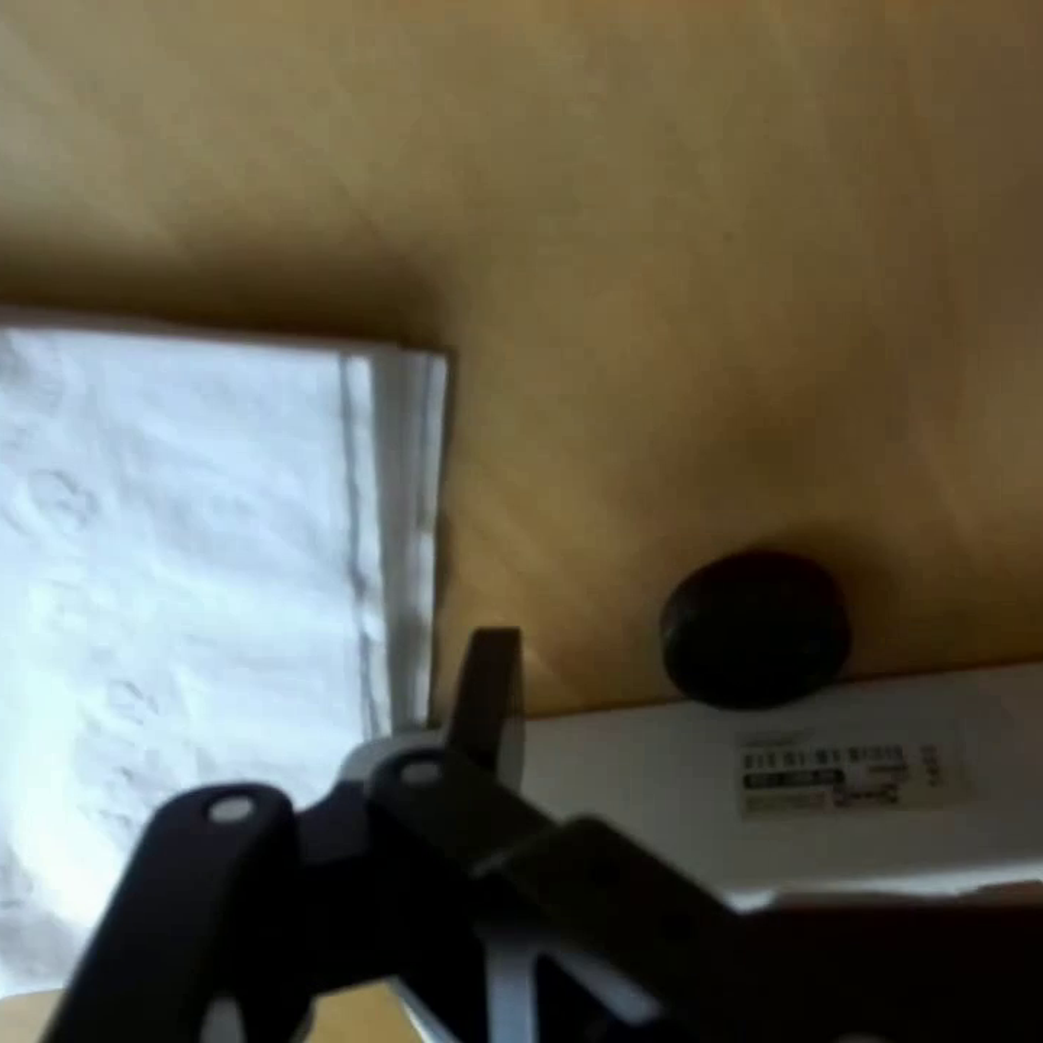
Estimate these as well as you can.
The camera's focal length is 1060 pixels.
Does the round black disc have a width larger than 0.042 m? True or false?
=> False
Say the depth of the barcode label.
=> Approx. 0.175 m
How far back from the lens is the folded white napkin?
=> Approx. 0.161 m
